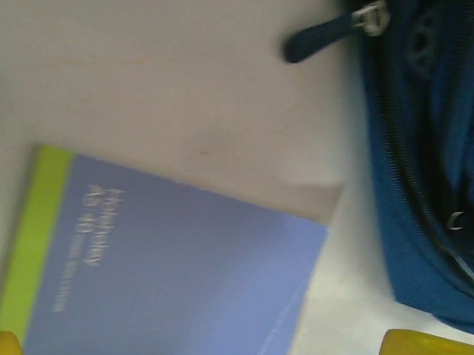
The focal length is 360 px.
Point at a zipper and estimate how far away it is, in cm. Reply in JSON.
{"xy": [371, 18], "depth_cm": 14.6}
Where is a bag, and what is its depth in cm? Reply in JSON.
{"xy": [421, 45], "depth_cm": 15.0}
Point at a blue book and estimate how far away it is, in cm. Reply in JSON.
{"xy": [153, 293], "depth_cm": 14.5}
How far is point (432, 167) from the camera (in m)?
0.188
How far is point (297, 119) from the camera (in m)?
0.165
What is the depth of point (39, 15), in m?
0.100
